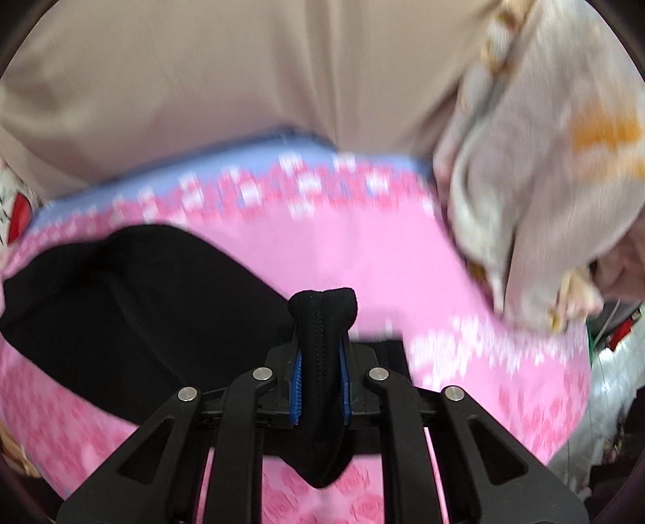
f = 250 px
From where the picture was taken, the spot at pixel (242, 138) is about 0.402 m away.
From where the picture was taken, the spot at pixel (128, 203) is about 0.378 m away.
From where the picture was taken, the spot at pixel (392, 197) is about 0.331 m away.
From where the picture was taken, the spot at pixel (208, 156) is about 0.418 m away.
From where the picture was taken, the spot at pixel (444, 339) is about 0.213 m away.
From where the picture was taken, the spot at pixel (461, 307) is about 0.234 m away.
